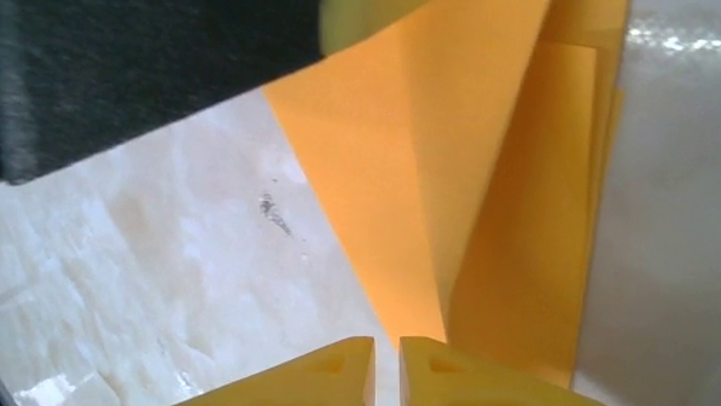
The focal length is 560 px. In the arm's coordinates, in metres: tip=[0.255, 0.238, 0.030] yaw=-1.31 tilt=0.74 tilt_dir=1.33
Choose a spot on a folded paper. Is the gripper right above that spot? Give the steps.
Folded paper: pixel (499, 160)
Where the gripper would land: (457, 320)
Offset right in the picture ≈ 0.010 m
Offset up in the picture ≈ 0.033 m
Picture right, in the arm's axes = (cos(yaw), sin(yaw)) = (cos(-1.31), sin(-1.31)) = (0.258, -0.966)
Picture up, in the arm's axes = (-sin(yaw), cos(yaw)) = (0.966, 0.258)
Move = offset right * picture right + offset up * picture up = 0.010 * (0.258, -0.966) + 0.033 * (0.966, 0.258) = (0.034, -0.001) m
Target = tip + move = (0.255, 0.238) + (0.034, -0.001) = (0.289, 0.237) m
Length of the move = sqrt(0.034^2 + (-0.001)^2) = 0.034 m
Lined up (within 0.02 m)? 0.034 >= 0.02, so no
